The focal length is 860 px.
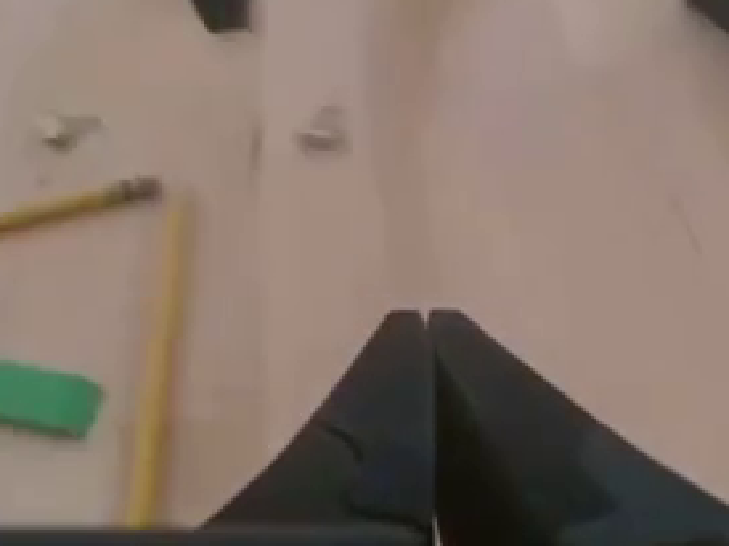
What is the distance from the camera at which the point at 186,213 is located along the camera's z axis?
340 mm

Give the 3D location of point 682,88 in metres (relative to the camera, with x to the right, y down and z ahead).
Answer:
(0.139, -0.081, 0.373)

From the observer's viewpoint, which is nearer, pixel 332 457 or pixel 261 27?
pixel 332 457

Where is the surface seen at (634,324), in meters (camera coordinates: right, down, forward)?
(0.095, 0.018, 0.304)

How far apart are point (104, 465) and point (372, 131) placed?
172 mm

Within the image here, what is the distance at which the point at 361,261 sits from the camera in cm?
32.4

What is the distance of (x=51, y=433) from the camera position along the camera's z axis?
0.284m

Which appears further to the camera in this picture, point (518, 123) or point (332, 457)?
point (518, 123)

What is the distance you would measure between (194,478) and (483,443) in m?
0.212

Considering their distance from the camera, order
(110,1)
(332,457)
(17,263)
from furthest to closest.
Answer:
1. (110,1)
2. (17,263)
3. (332,457)

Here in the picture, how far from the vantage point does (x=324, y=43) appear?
0.400 meters

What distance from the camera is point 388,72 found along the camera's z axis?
1.264 ft

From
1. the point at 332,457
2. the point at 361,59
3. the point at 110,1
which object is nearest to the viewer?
the point at 332,457

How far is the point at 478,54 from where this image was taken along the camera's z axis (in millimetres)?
391

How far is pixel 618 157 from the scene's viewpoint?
0.351 metres

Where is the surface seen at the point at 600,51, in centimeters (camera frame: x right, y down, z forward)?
(10.8, -10.2, 38.9)

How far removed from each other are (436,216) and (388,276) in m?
0.034

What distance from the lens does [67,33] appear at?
0.411m

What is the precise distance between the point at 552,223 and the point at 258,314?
117 mm

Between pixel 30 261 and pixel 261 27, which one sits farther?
pixel 261 27

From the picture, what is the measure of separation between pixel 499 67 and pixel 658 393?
0.554 feet

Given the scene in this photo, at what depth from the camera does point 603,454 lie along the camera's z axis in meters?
0.070

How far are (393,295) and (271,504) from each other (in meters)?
0.252
